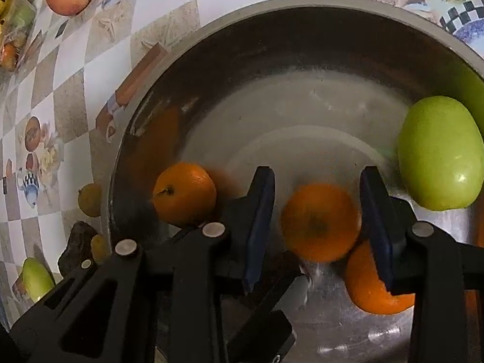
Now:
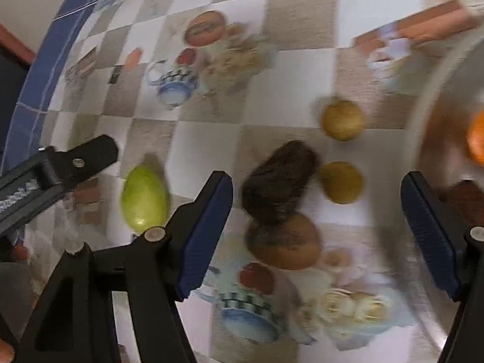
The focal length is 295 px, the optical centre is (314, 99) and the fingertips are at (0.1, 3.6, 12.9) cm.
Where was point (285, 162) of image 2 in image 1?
[71, 241]
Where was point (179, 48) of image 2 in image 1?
[25, 155]
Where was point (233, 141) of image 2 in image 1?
[61, 225]
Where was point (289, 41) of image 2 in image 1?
[67, 133]
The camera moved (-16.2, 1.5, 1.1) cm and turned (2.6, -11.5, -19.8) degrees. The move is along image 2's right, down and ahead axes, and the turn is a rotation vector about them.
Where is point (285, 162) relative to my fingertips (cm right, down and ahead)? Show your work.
Same point in image 1: (71, 241)
Lens distortion: too large to triangulate
Estimated depth ≈ 16.7 cm
Right of the camera = (x - centre x) * depth / focal length = (285 - 314) * 16.7 / 295 = -1.6 cm
Down from the camera = (y - centre y) * depth / focal length = (162 - 99) * 16.7 / 295 = 3.6 cm
From the fingertips = (right, down, depth) - fingertips = (-1.6, 3.6, 16.7) - (0.1, 3.6, 12.9) = (-1.7, 0.0, 3.8) cm
Would closing now pinch that exact spot? no
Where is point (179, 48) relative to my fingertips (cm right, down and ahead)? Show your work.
Same point in image 1: (25, 155)
Lens distortion: too large to triangulate
Estimated depth ≈ 26.5 cm
Right of the camera ≈ -13.3 cm
Down from the camera ≈ -5.0 cm
From the fingertips = (right, down, depth) - fingertips = (-13.3, -5.0, 26.5) - (0.1, 3.6, 12.9) = (-13.4, -8.6, 13.6) cm
Would closing now pinch that exact spot? no
